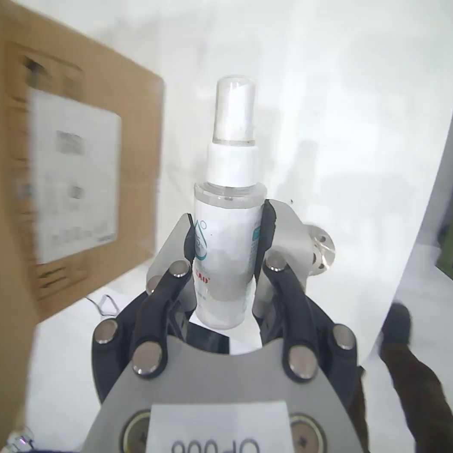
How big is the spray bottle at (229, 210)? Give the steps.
True span ≈ 13.5 cm
Opposite edges: (229, 328), (231, 76)
Apparent span = sqrt((231 - 229)^2 + (328 - 76)^2) = 252 px
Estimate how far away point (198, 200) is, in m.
0.102
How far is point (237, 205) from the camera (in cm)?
9.6
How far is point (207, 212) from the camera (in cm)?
9.9
